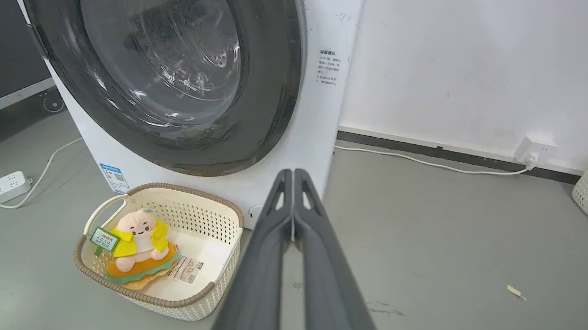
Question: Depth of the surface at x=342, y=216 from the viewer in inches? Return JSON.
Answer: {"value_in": 29.5}

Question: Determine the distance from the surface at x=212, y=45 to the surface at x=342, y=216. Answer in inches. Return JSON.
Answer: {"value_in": 22.1}

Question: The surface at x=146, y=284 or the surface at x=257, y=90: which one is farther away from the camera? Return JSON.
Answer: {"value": "surface at x=146, y=284"}

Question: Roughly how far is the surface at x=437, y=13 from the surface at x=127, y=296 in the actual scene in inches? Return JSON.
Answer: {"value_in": 39.2}

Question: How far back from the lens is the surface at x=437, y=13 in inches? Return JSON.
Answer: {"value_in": 27.5}

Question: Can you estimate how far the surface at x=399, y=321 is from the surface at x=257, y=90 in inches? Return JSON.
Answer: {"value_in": 21.9}

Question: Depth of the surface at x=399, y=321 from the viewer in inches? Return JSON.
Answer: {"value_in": 21.3}

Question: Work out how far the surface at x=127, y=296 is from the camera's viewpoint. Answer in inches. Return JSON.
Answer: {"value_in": 16.5}

